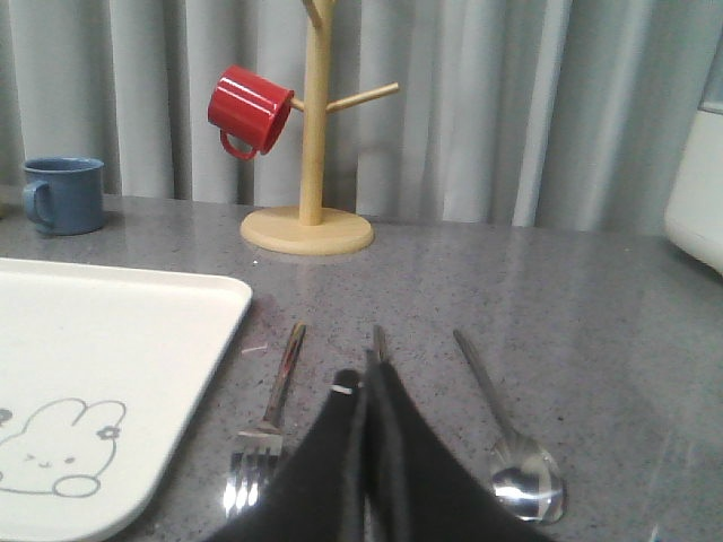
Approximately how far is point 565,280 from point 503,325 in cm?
13.9

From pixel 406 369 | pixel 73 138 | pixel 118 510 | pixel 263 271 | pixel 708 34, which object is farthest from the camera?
pixel 73 138

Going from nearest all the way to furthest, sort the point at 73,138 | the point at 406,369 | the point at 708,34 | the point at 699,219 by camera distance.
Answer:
1. the point at 406,369
2. the point at 699,219
3. the point at 708,34
4. the point at 73,138

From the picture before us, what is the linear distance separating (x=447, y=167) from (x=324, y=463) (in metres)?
0.651

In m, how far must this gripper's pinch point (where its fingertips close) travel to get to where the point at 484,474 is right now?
0.195

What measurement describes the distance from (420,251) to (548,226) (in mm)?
223

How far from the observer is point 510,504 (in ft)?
0.873

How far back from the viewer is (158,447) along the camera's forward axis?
11.15 inches

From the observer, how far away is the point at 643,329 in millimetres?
458

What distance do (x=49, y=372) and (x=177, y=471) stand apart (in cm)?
12.5

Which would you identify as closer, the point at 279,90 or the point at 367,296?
the point at 367,296

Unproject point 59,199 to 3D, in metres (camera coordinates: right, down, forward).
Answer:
(-0.295, -0.058, 0.554)

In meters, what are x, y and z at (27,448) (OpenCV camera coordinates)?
(-0.162, 0.094, 0.276)

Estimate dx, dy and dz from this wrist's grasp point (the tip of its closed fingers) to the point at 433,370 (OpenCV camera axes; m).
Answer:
(0.047, 0.044, 0.257)

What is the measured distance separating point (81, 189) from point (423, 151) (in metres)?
0.397

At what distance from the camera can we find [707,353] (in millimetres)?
425

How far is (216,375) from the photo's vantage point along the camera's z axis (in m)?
0.351

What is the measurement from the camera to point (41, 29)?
679mm

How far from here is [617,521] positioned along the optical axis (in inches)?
10.31

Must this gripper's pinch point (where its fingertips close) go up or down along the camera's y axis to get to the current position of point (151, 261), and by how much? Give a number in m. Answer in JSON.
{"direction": "up", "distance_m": 0.029}

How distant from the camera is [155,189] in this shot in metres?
0.723

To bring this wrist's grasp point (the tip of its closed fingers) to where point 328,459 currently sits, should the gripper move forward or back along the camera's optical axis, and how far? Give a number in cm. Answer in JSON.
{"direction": "back", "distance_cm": 3.8}

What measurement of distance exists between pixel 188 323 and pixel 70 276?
0.129 meters

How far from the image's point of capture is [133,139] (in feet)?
2.345

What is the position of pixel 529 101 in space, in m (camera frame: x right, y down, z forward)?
(0.207, -0.190, 0.677)

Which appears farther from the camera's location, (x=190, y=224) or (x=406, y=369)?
(x=190, y=224)

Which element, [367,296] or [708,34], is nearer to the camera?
[367,296]
